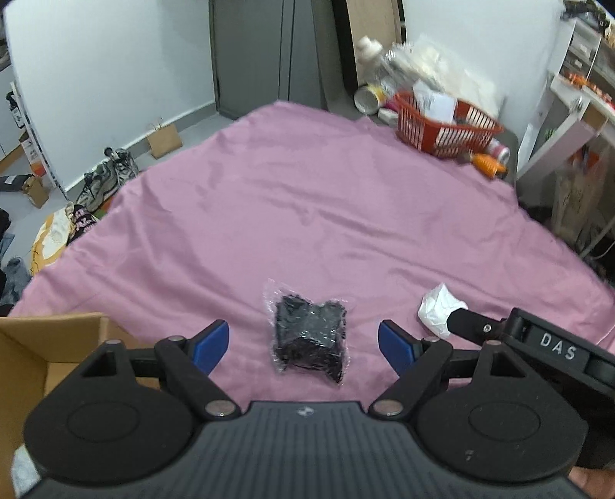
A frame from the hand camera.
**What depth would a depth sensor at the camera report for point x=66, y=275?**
9 inches

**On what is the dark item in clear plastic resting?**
It is resting on the pink fabric.

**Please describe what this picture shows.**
The picture shows a black gripper with blue-tipped parts in front of a broad surface covered in pink fabric, with a dark item in clear plastic, a crumpled white item, a basket and a cardboard box among the objects in a cluttered room.

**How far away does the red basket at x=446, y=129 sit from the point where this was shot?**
15 inches

